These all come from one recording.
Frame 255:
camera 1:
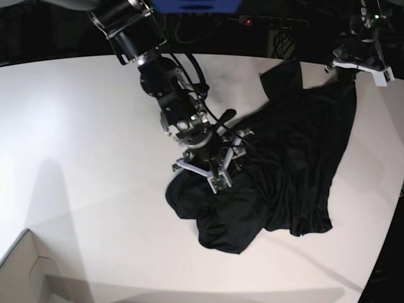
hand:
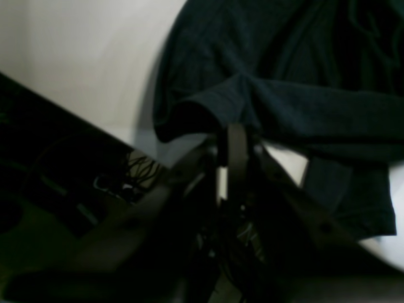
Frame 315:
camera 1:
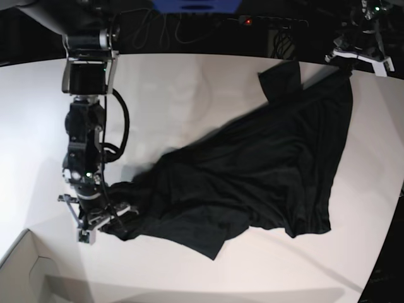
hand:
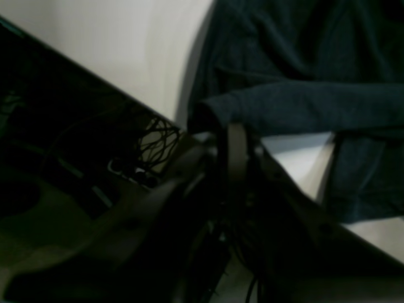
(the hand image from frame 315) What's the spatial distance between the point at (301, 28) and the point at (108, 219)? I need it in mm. 829mm
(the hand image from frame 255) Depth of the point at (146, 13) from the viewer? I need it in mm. 160mm
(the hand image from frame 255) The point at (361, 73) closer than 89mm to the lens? nope
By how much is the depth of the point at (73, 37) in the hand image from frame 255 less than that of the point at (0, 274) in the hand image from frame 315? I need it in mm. 639mm
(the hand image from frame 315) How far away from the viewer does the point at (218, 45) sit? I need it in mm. 149mm
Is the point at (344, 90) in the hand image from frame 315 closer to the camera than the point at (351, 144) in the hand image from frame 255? yep
